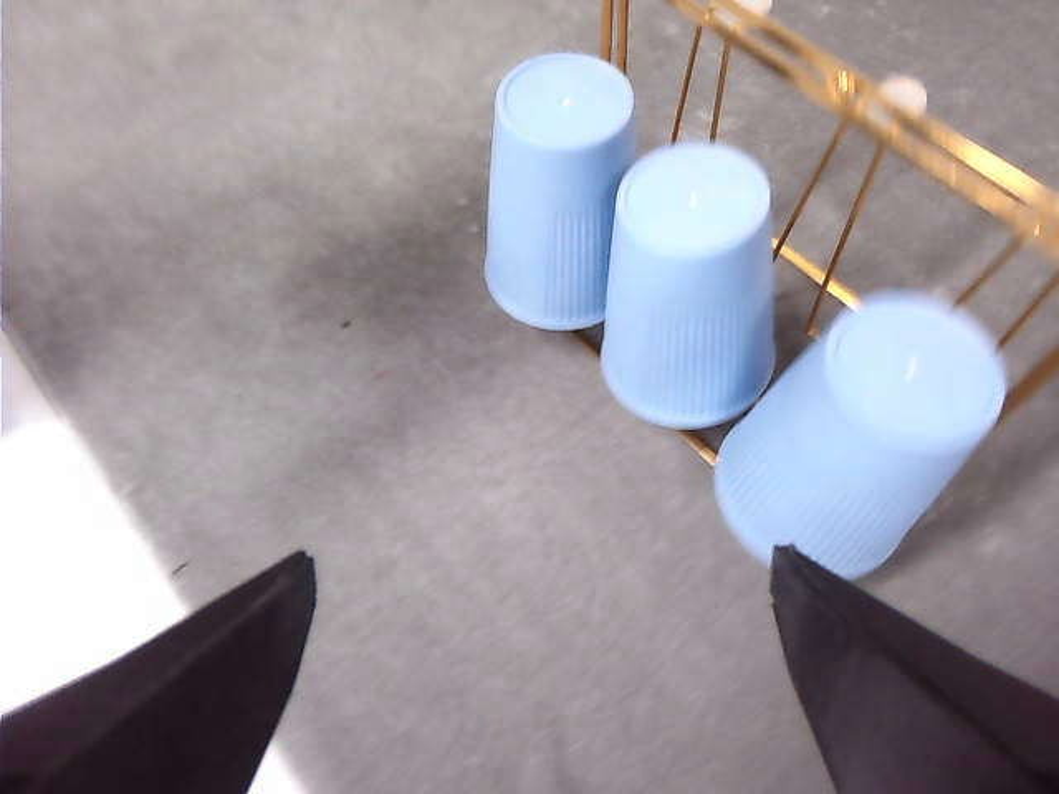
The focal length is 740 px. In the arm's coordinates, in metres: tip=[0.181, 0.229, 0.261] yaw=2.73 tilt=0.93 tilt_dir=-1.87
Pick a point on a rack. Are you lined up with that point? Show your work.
Rack: at (929, 141)
Where the gripper would land if lowered straight down: (612, 750)
Error right in the picture: about 0.126 m
Error up in the picture: about 0.178 m
Picture right, in the arm's axes = (cos(yaw), sin(yaw)) = (cos(2.73), sin(2.73)) = (-0.916, 0.400)
Picture up, in the arm's axes = (-sin(yaw), cos(yaw)) = (-0.400, -0.916)
Move = error right * picture right + error up * picture up = 0.126 * (-0.916, 0.400) + 0.178 * (-0.400, -0.916) = (-0.187, -0.113) m
New position = tip + move = (0.181, 0.229) + (-0.187, -0.113) = (-0.006, 0.116) m
Length of the move = sqrt((-0.187)^2 + (-0.113)^2) = 0.218 m
Lined up (within 0.02 m)? 0.218 >= 0.02, so no
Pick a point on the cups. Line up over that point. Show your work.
Cups: at (560, 164)
Where the gripper would land if lowered straight down: (612, 750)
Error right in the picture: about -0.006 m
Error up in the picture: about 0.194 m
Picture right, in the arm's axes = (cos(yaw), sin(yaw)) = (cos(2.73), sin(2.73)) = (-0.916, 0.400)
Picture up, in the arm's axes = (-sin(yaw), cos(yaw)) = (-0.400, -0.916)
Move = error right * picture right + error up * picture up = -0.006 * (-0.916, 0.400) + 0.194 * (-0.400, -0.916) = (-0.072, -0.180) m
New position = tip + move = (0.181, 0.229) + (-0.072, -0.180) = (0.109, 0.049) m
Length of the move = sqrt((-0.072)^2 + (-0.180)^2) = 0.194 m
Lined up before moving (within 0.02 m)? 0.194 >= 0.02, so no
